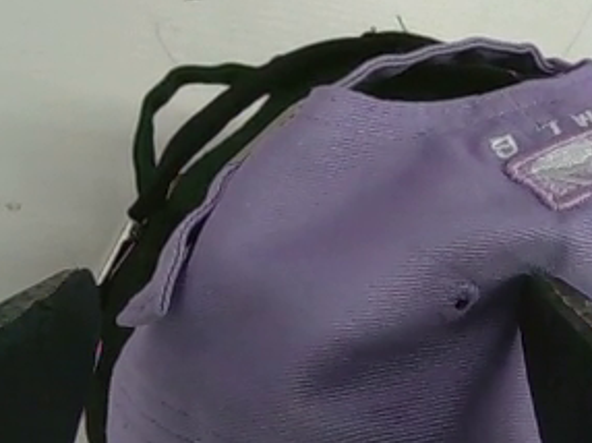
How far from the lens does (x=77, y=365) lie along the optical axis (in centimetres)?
14.2

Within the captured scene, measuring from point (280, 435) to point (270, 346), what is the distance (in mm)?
16

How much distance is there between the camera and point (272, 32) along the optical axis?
1.416ft

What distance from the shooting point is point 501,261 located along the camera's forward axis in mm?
145

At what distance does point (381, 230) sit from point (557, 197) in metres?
0.033

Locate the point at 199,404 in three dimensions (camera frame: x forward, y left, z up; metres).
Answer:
(0.155, 0.018, -0.034)

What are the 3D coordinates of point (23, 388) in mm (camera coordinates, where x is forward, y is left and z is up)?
(118, 39, -24)

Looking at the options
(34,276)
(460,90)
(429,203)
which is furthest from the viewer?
(34,276)

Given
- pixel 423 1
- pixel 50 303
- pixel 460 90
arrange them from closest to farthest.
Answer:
pixel 50 303 → pixel 460 90 → pixel 423 1

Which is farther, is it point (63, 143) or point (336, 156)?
point (63, 143)

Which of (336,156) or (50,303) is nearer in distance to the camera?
(50,303)

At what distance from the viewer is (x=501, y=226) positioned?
0.146m

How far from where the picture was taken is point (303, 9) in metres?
0.438

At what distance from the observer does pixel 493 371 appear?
146 millimetres

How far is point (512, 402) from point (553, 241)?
30mm

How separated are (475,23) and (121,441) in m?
0.358

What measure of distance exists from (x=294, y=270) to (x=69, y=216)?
0.270 metres

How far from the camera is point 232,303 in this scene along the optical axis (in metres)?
0.154

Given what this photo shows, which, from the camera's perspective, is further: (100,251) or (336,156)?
(100,251)

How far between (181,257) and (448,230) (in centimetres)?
5.3

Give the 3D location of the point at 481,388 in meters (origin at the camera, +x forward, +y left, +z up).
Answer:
(0.146, -0.034, -0.030)

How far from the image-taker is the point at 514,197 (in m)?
0.150

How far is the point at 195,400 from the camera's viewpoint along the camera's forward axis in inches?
6.13
